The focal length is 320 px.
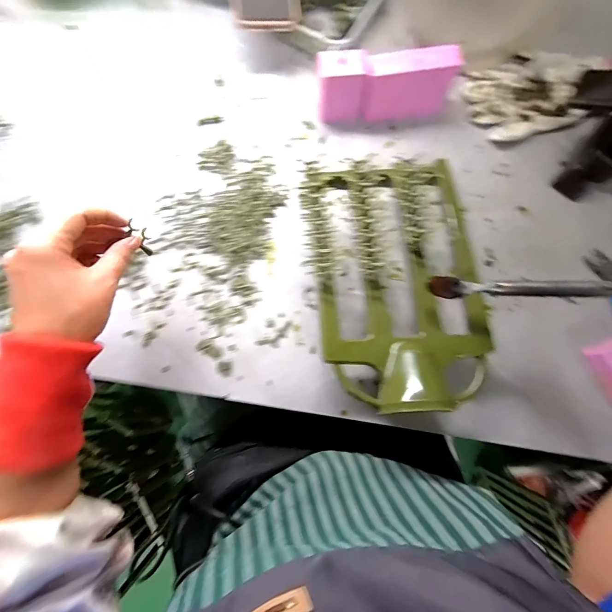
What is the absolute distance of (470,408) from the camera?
359mm

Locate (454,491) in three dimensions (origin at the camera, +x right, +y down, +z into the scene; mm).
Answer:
(139, 173, 296)

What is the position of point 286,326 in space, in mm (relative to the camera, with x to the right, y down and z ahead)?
(-23, 24, 375)

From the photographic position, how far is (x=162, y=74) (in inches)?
18.28

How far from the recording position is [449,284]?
31.7 centimetres

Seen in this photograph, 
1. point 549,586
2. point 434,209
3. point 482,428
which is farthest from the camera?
point 434,209

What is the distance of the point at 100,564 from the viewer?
0.242 m

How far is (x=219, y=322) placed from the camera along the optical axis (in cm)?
37.7

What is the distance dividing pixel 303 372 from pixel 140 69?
0.501m

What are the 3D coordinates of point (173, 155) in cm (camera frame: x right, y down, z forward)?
(-18.2, -20.7, 43.5)

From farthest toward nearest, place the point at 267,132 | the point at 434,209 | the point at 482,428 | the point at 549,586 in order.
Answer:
the point at 267,132, the point at 434,209, the point at 482,428, the point at 549,586

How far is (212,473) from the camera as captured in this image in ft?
1.207

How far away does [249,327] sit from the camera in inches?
14.72

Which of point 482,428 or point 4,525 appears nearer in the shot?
point 4,525

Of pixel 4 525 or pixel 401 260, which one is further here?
pixel 401 260

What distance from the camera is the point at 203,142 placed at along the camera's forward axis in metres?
0.433

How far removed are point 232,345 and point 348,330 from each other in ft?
0.451

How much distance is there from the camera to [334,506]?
0.983 feet

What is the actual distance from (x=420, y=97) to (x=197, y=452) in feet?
1.907

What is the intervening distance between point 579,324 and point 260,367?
36.1 cm

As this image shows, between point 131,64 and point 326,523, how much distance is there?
25.50 inches

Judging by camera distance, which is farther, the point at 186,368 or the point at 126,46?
the point at 126,46

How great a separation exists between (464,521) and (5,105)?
739 mm
